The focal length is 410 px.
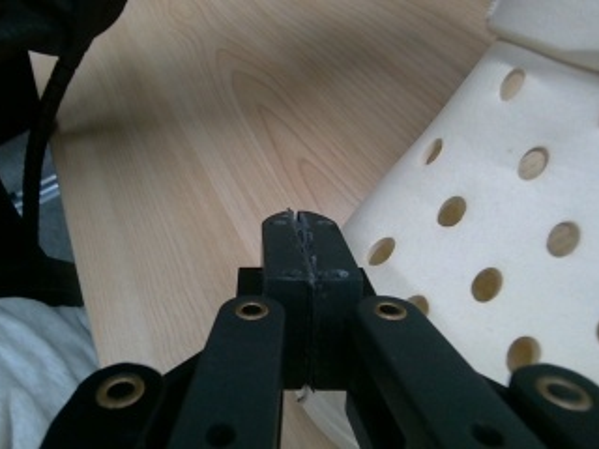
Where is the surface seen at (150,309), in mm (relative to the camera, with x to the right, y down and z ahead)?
(-68, 39, 179)

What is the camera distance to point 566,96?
0.365 feet

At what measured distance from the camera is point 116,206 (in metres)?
0.21

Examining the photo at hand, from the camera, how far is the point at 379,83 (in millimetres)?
232

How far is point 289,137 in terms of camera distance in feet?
0.72

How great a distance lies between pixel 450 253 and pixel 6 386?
0.19 metres

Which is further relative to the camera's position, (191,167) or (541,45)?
(191,167)

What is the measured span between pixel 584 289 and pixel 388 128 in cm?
13.2

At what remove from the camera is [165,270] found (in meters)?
0.19

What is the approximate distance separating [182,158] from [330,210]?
91 millimetres

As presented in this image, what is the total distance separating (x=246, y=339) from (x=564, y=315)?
3.18 inches

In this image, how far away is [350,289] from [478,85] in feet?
0.27

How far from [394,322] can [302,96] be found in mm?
189

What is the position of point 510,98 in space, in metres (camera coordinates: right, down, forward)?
(0.058, -0.035, 0.118)

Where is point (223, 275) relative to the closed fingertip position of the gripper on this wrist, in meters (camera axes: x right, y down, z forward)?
(-0.033, 0.017, 0.070)

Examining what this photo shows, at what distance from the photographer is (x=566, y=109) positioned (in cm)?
11.1

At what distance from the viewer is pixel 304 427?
144 millimetres

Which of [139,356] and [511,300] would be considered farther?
[139,356]

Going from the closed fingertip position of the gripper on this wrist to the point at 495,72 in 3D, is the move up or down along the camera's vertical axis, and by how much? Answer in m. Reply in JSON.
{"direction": "up", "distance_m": 0.051}

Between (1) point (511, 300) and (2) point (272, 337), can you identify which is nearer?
(2) point (272, 337)

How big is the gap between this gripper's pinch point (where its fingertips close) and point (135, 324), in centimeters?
10.4

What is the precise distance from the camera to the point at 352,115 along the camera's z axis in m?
0.22

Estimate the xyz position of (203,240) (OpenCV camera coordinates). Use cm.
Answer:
(-4.7, 0.8, 19.4)

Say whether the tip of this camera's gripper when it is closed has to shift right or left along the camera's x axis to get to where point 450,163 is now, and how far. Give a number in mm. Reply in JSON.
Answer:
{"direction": "right", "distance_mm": 44}

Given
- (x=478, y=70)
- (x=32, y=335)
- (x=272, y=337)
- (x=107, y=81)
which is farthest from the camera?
(x=107, y=81)

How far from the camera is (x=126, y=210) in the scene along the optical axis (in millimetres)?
210

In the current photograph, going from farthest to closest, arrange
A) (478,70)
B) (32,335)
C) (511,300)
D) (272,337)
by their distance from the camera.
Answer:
1. (32,335)
2. (478,70)
3. (511,300)
4. (272,337)
